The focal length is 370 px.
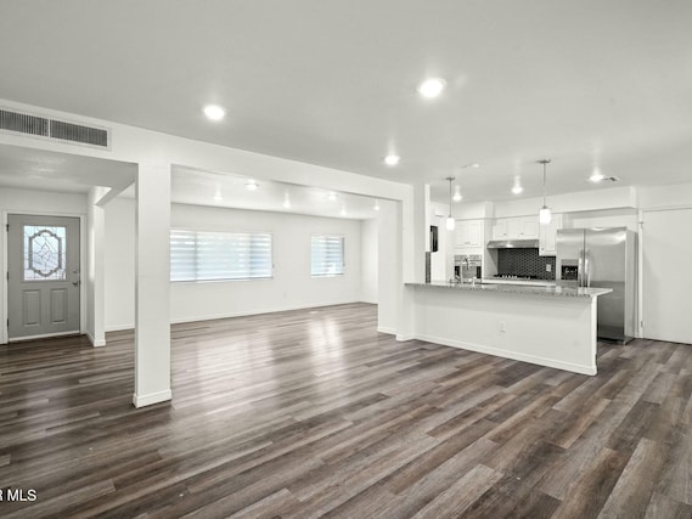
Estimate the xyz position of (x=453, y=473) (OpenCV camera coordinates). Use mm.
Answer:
(672, 1346, 2346)

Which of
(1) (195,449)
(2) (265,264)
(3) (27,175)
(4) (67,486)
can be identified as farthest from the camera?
(2) (265,264)

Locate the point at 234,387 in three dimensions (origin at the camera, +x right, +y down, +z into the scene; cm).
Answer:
(-117, 134, 387)

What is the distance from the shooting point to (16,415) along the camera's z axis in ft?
10.4

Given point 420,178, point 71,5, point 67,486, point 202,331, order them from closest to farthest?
point 71,5 < point 67,486 < point 420,178 < point 202,331

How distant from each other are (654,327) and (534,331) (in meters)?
2.90

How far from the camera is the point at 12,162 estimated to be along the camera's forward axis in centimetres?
320

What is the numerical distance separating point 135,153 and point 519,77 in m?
3.11

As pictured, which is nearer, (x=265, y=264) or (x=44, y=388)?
(x=44, y=388)

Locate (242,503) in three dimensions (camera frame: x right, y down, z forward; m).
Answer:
(-0.57, 1.35, 2.04)

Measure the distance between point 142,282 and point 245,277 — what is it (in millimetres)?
5255

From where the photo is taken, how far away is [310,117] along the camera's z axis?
10.0 ft

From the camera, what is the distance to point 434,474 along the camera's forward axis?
2.33 m

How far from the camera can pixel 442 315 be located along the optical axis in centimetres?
577

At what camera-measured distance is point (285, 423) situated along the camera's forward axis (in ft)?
9.94

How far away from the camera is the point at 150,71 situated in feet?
7.48

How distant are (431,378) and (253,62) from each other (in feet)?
11.4

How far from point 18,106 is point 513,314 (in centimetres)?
549

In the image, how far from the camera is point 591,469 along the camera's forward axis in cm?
240

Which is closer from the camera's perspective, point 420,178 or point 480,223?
point 420,178

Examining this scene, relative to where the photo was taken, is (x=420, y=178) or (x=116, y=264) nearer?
(x=420, y=178)

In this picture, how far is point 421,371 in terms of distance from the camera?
439cm

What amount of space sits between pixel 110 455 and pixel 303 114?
9.39 feet
